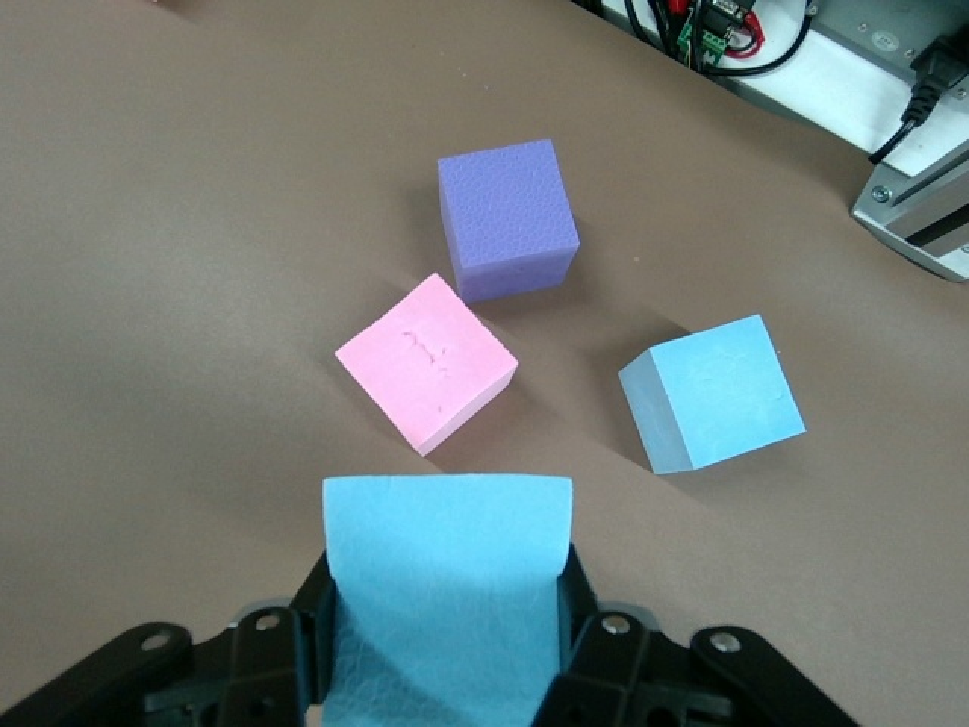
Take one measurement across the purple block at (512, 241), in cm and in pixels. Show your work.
True span ~ 7.7 cm
Edges: (494, 150), (523, 291)
Span in the image = sqrt((523 - 494)**2 + (291 - 150)**2) = 144 px
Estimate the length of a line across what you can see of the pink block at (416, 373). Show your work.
True span ~ 6.2 cm
Edges: (379, 405), (479, 320)
Span in the image = sqrt((479 - 379)**2 + (405 - 320)**2) = 131 px
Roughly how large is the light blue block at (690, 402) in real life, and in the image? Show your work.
True span ~ 7.8 cm
Edges: (636, 421), (782, 370)
Span in the image = sqrt((782 - 636)**2 + (421 - 370)**2) = 155 px
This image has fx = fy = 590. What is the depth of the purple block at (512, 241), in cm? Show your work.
Distance = focal length * true span / span in the image = 590 * 7.7 / 144 = 31.5 cm
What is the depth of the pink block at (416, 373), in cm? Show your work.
Distance = focal length * true span / span in the image = 590 * 6.2 / 131 = 27.9 cm
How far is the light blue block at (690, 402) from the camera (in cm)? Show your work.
Distance = focal length * true span / span in the image = 590 * 7.8 / 155 = 29.7 cm
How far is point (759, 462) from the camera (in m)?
0.331
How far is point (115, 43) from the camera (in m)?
0.368
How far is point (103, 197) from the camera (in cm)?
34.7
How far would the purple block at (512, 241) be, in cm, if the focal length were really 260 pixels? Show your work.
Distance = focal length * true span / span in the image = 260 * 7.7 / 144 = 13.9 cm
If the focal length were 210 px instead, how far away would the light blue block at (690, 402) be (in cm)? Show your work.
Distance = focal length * true span / span in the image = 210 * 7.8 / 155 = 10.6 cm
